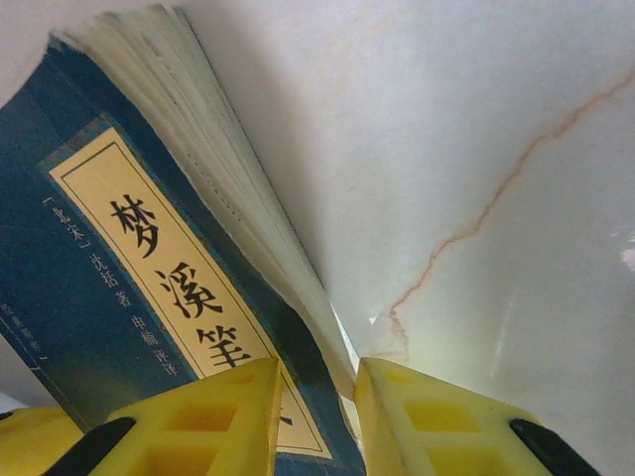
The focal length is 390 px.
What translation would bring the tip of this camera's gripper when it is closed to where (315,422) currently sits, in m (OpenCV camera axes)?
(-0.001, 0.012, 0.002)

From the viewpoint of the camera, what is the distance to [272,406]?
0.255 feet

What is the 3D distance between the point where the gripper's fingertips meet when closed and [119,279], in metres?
0.06

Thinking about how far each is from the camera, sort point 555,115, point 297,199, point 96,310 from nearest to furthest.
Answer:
point 555,115, point 297,199, point 96,310

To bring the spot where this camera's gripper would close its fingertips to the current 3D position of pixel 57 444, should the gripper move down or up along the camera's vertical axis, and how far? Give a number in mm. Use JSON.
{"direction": "down", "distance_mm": 48}

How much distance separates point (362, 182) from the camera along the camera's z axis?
7.7 centimetres

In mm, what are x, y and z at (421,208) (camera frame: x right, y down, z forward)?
(20, -6, 75)

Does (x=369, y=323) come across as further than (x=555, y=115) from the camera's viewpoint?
Yes

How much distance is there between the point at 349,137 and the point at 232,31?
0.03 metres

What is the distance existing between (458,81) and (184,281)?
6.9cm

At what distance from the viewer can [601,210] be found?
6.4 cm

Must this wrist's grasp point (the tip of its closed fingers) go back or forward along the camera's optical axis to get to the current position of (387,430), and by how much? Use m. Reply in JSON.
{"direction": "back", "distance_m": 0.032}

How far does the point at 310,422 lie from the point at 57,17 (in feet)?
0.36

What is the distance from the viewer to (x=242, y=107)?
0.08 m

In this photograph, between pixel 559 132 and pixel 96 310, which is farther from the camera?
pixel 96 310

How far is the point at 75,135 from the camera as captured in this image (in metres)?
0.08

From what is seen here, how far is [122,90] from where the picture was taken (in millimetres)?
69

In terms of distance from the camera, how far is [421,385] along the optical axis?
76 millimetres

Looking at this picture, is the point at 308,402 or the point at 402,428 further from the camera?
the point at 308,402

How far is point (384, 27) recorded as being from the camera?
6.3 centimetres

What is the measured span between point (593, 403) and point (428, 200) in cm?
5.6

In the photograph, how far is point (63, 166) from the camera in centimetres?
8.2

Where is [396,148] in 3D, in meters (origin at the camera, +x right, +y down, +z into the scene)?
(0.015, -0.016, 0.072)

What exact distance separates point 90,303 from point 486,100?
0.10 m

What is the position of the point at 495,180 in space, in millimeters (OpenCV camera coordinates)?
(32, -10, 68)

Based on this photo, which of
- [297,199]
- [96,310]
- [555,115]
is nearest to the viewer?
[555,115]

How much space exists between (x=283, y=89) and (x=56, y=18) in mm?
55
